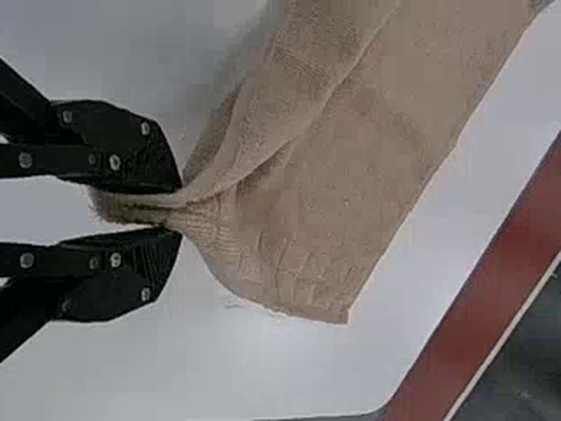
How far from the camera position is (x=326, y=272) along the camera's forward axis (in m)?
0.37

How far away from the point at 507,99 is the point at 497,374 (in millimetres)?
3137

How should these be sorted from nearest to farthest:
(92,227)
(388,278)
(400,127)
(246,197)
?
1. (92,227)
2. (246,197)
3. (400,127)
4. (388,278)

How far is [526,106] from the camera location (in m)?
0.41

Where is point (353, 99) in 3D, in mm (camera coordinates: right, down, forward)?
(60, -91, 307)

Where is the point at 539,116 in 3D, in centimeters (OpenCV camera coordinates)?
(30.5, -11.1, 42.3)

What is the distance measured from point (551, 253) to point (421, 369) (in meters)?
1.19

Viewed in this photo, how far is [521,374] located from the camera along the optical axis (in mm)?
3060

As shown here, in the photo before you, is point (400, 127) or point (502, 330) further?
point (502, 330)

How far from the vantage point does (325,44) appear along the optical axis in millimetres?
266

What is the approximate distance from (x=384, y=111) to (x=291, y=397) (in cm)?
33.2

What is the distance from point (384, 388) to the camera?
0.52m

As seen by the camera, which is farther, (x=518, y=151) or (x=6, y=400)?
(x=518, y=151)

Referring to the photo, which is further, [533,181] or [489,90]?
[533,181]

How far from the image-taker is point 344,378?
1.538 ft

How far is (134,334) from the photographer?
0.32m

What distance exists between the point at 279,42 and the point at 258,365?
12.03 inches

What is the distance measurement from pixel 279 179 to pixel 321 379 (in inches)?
10.67

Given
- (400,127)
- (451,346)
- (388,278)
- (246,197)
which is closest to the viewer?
(246,197)

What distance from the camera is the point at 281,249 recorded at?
0.34 metres

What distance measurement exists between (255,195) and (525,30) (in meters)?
0.31

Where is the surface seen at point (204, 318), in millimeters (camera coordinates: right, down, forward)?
(-66, 94, 339)

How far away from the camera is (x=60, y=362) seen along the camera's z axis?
29.9 centimetres
